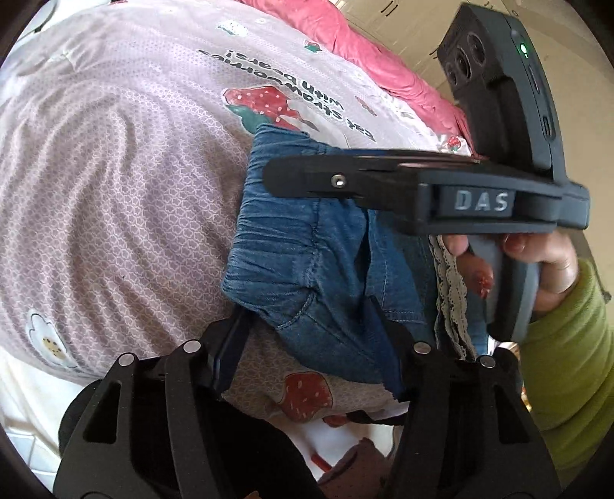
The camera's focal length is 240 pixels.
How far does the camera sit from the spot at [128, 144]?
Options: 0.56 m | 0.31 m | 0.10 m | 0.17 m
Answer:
0.10 m
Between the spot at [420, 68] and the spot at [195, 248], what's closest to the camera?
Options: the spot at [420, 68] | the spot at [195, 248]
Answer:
the spot at [195, 248]
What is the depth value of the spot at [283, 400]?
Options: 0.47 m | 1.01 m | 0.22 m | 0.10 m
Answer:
0.10 m
